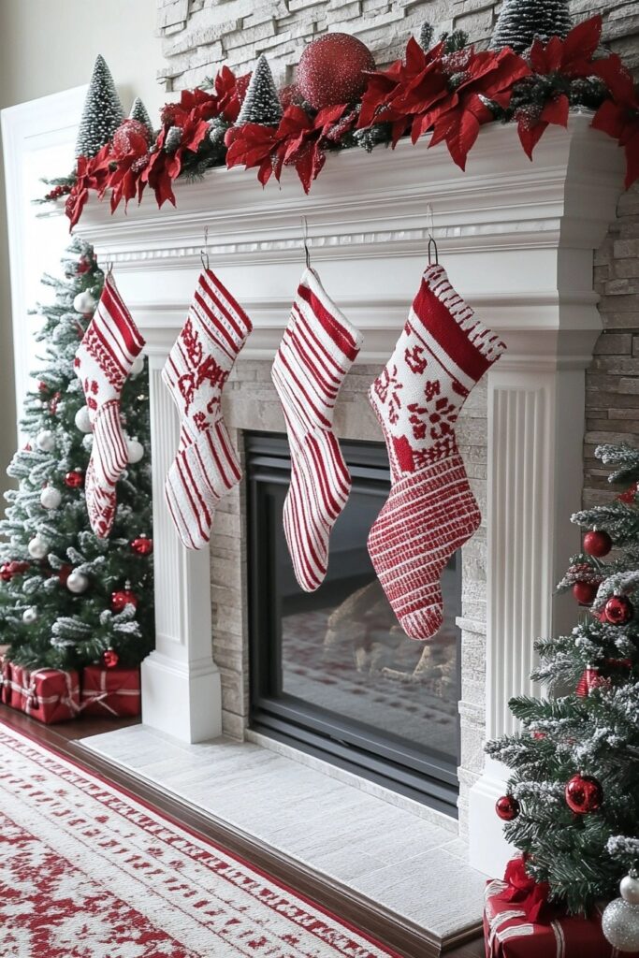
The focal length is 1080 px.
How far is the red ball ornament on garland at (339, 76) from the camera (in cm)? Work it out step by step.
Opposite edges: (296, 68), (374, 68)
True span ≈ 16.6 cm
Apparent span = 374 - 296 = 78 px
Distance = focal length * true span / apparent span = 1080 * 16.6 / 78 = 229.8 cm
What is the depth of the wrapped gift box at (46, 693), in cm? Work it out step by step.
Opposite edges: (1, 693), (80, 693)
True span ≈ 25.2 cm
Apparent span = 80 - 1 = 79 px
Distance = focal length * true span / apparent span = 1080 * 25.2 / 79 = 344.5 cm
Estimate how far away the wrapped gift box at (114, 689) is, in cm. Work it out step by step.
Opposite edges: (80, 693), (141, 693)
True span ≈ 19.7 cm
Apparent span = 141 - 80 = 61 px
Distance = focal length * true span / apparent span = 1080 * 19.7 / 61 = 348.8 cm
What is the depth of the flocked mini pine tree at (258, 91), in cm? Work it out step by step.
Opposite edges: (263, 55), (240, 127)
True span ≈ 17.3 cm
Apparent span = sqrt((263 - 240)^2 + (127 - 55)^2) = 76 px
Distance = focal length * true span / apparent span = 1080 * 17.3 / 76 = 245.8 cm
